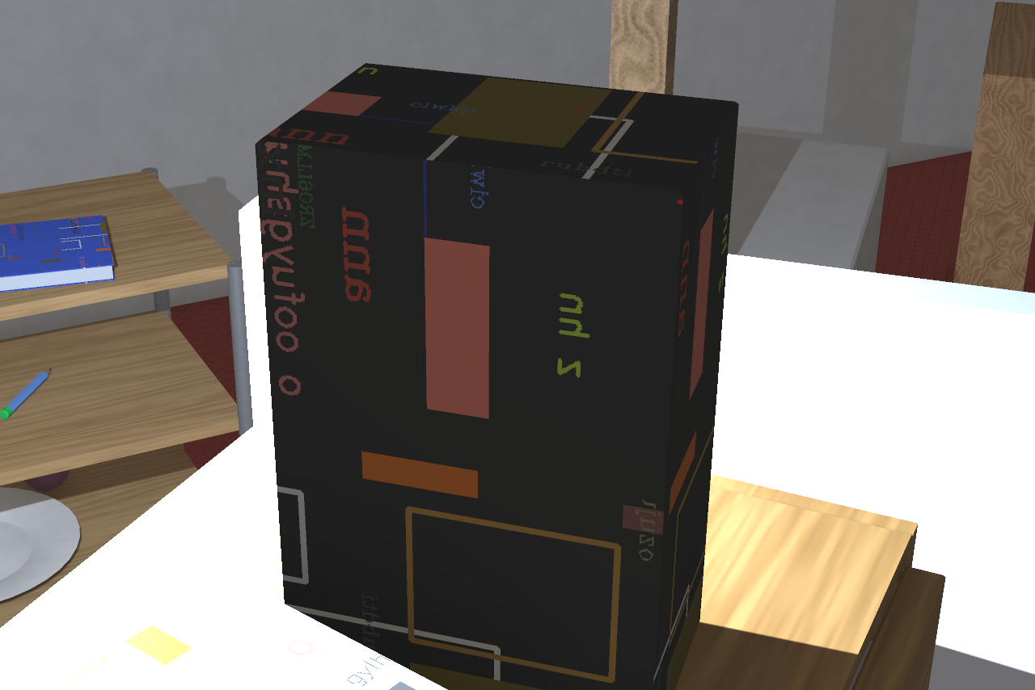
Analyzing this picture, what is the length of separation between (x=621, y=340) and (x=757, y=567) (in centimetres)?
14.7

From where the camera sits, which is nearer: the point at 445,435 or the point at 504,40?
the point at 445,435

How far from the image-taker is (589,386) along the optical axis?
1.142ft

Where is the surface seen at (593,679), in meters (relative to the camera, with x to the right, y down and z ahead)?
(0.018, 0.079, 0.382)

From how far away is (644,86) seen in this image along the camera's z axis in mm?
1523

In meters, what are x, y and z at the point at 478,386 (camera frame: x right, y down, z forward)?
(-0.009, 0.009, 0.357)

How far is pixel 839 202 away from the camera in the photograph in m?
2.203

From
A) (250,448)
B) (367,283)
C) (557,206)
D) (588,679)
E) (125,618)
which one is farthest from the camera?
(250,448)

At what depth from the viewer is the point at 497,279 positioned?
34.4cm

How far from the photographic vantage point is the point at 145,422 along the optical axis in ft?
5.031

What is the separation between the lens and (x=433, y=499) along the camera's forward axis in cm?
37.3

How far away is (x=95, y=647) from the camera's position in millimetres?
428

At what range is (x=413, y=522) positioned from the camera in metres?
0.378

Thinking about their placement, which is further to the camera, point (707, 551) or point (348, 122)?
point (707, 551)

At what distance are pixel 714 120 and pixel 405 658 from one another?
0.491 ft

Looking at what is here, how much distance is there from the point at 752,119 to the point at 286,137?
3538 millimetres

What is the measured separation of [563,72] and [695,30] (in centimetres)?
34.1
